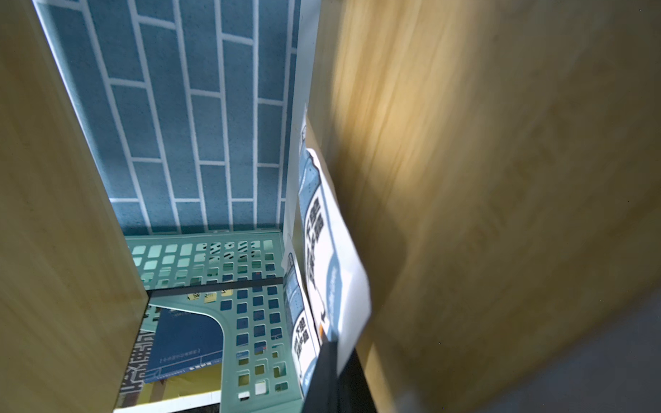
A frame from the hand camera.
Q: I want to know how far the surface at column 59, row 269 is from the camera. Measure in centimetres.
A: The camera is 15.3 cm from the surface at column 59, row 269.
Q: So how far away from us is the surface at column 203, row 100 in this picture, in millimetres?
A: Approximately 323 mm.
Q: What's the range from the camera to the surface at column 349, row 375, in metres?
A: Around 0.073 m.
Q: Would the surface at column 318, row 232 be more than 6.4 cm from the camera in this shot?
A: yes
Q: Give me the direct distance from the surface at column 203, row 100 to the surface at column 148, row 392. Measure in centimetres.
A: About 35.6 cm apart.
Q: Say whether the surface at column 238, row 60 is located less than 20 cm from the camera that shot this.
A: no
